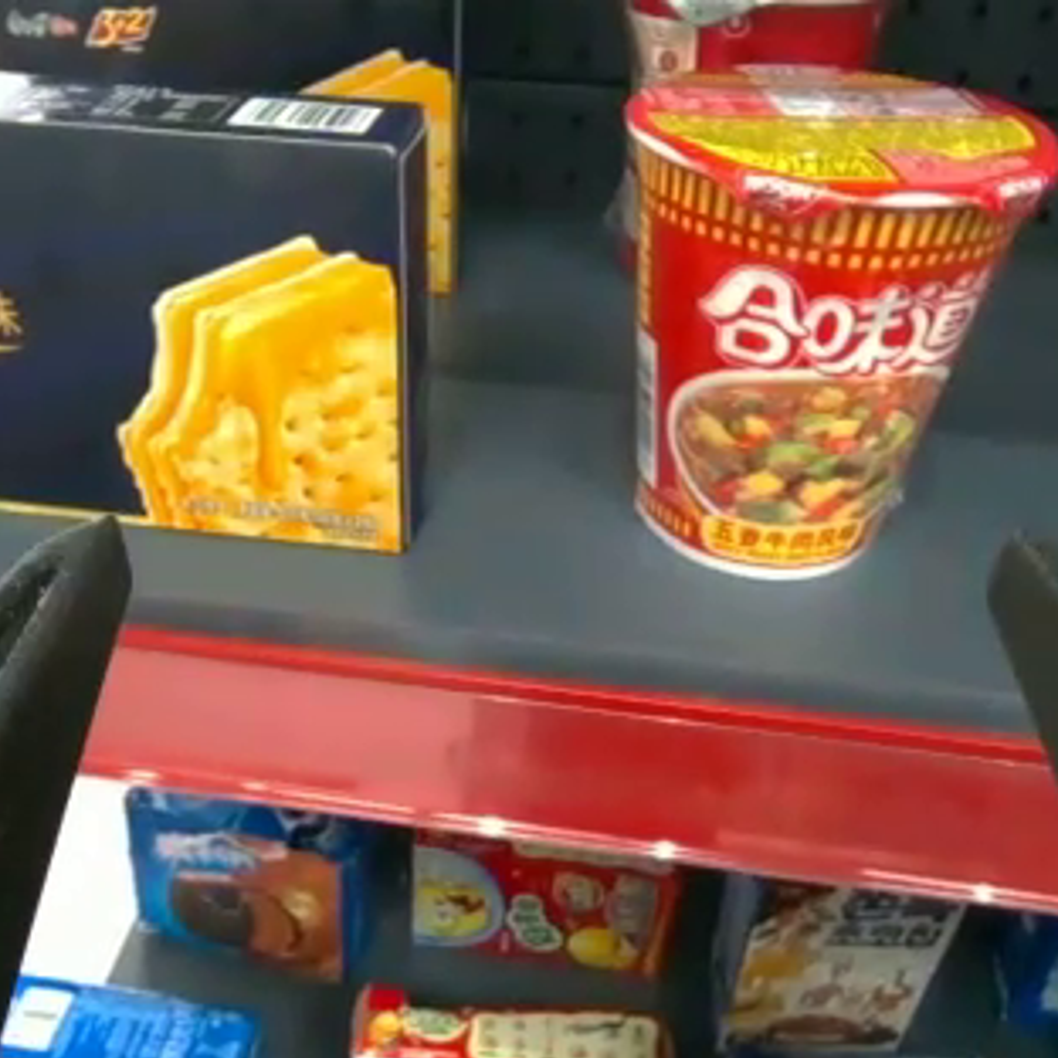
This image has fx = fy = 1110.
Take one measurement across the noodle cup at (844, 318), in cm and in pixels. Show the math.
True size ≈ 13.7 cm
Edge pixels: (844, 72), (844, 561)
Size in pixels = 561 − 72 = 489 px
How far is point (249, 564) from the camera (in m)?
0.34
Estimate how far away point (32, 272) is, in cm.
31.7
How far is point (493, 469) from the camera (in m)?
0.37
